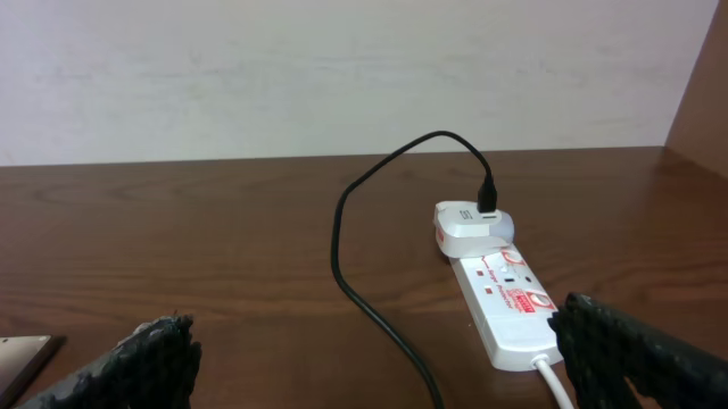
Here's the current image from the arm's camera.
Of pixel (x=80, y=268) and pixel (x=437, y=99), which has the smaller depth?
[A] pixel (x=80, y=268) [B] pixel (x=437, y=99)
[A] pixel (x=80, y=268)
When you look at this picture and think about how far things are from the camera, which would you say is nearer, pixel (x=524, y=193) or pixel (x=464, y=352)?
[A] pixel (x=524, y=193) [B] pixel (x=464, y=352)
[B] pixel (x=464, y=352)
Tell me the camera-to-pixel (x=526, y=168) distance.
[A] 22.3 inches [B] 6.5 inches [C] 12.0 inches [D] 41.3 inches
[A] 22.3 inches
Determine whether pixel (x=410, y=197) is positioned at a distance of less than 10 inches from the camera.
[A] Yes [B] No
[B] No
